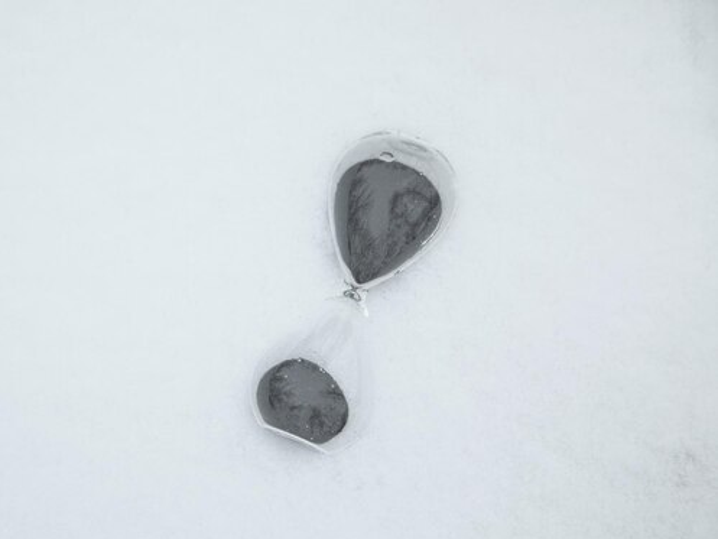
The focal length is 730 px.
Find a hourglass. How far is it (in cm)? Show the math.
Pixel: (369, 253)
Edges: (293, 438), (415, 138)
Apparent size = sqrt((415 - 293)^2 + (438 - 138)^2) = 324 px
Actual size ≈ 19.0 cm
Depth = focal length * actual size / apparent size = 730 * 19.0 / 324 = 42.8 cm
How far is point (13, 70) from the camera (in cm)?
48.9
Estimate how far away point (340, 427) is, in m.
0.424
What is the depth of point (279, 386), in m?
0.424
